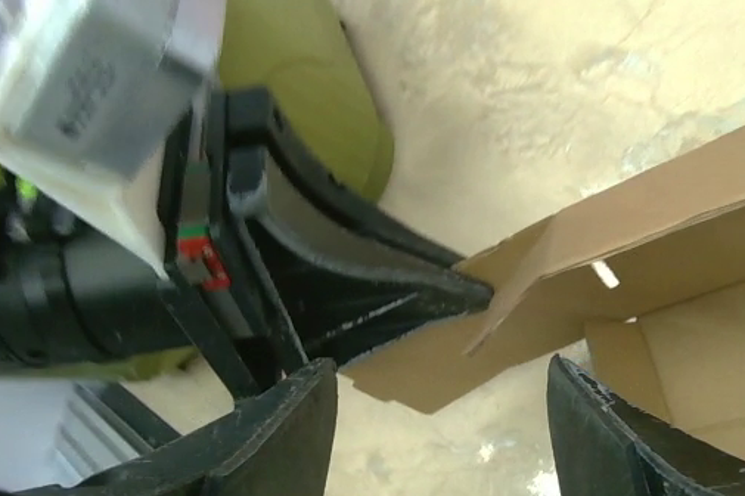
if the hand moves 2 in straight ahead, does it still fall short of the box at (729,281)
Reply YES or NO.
YES
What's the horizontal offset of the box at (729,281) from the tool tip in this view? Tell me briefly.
Best guess: 5.0 in right.
